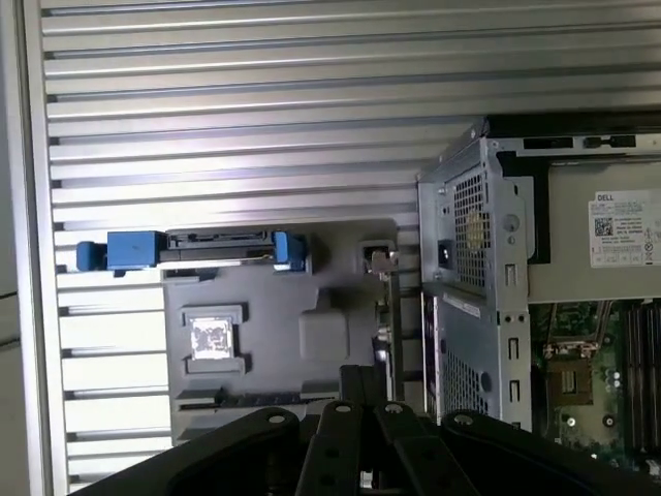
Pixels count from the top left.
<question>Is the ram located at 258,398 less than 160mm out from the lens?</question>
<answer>no</answer>
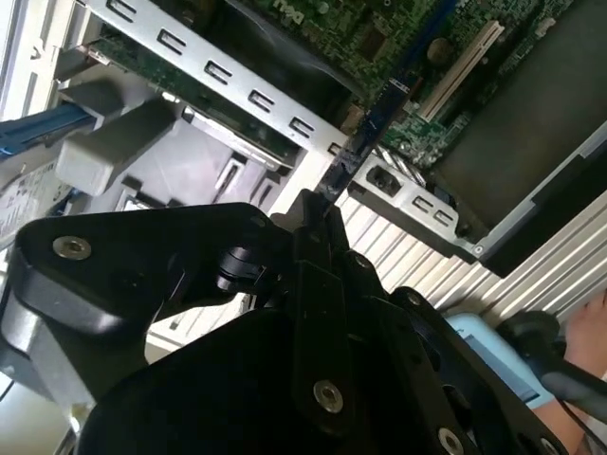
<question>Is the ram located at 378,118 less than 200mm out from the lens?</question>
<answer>yes</answer>
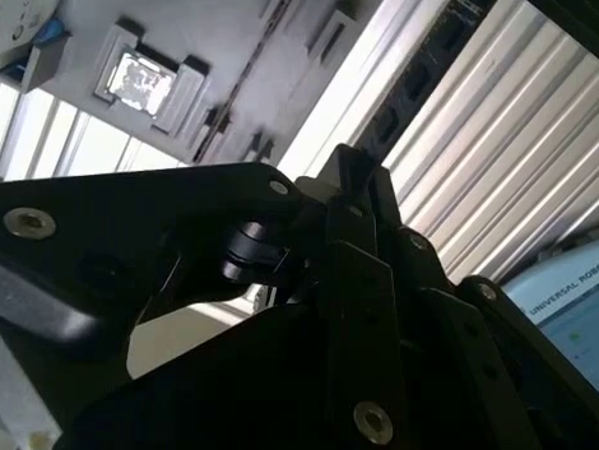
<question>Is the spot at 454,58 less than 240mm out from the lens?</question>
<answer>yes</answer>
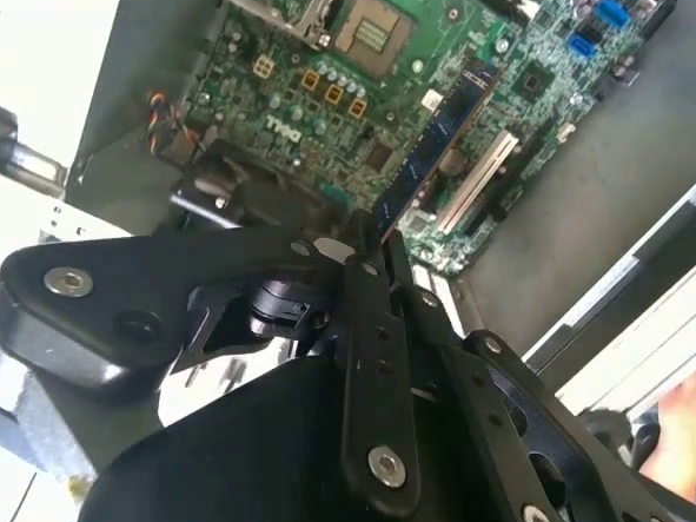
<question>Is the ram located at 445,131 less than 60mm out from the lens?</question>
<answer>no</answer>
